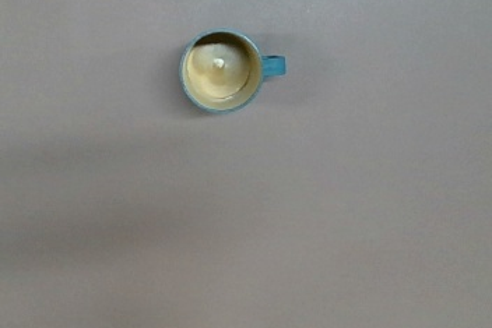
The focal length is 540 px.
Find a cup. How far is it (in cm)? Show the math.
Position in the image: (224, 69)
Edges: (188, 97), (254, 44)
Size in pixels = sqrt((254 - 188)**2 + (97 - 44)**2) = 85 px
True size ~ 9.3 cm
Depth = focal length * true size / size in pixels = 540 * 9.3 / 85 = 59.1 cm
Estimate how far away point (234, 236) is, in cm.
66.4
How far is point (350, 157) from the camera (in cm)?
64.1
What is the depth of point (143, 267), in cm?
67.4
